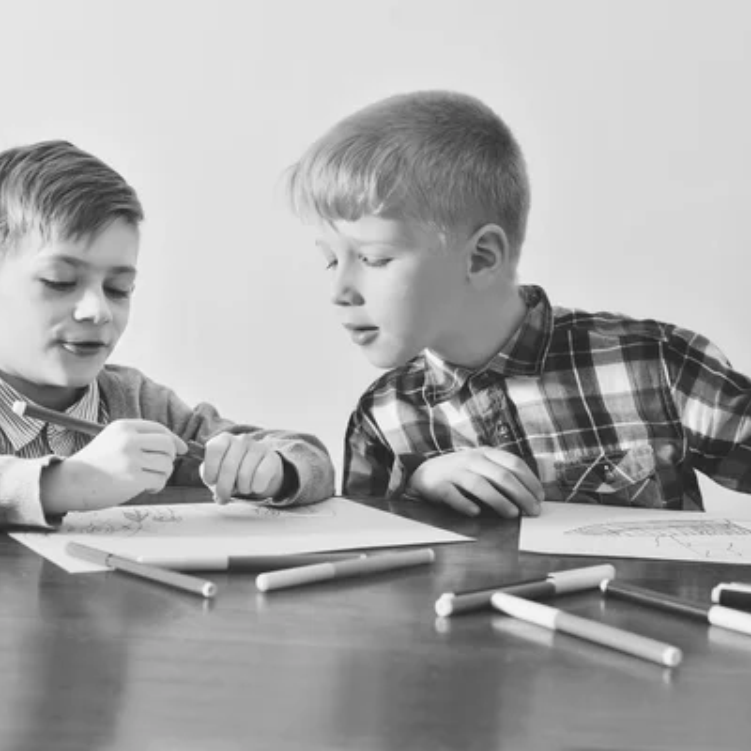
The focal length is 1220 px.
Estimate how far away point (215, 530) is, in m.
0.771
